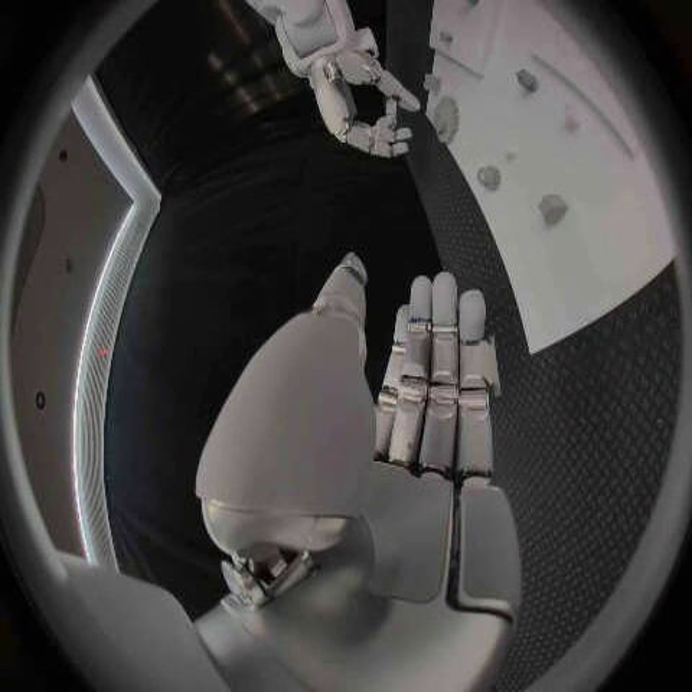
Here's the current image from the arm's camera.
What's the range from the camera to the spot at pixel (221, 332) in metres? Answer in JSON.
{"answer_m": 0.692}
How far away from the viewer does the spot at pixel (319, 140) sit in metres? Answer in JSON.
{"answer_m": 1.161}
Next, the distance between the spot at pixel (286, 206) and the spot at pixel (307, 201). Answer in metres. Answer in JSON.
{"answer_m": 0.119}
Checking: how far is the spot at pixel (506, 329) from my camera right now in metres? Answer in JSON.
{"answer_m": 0.183}
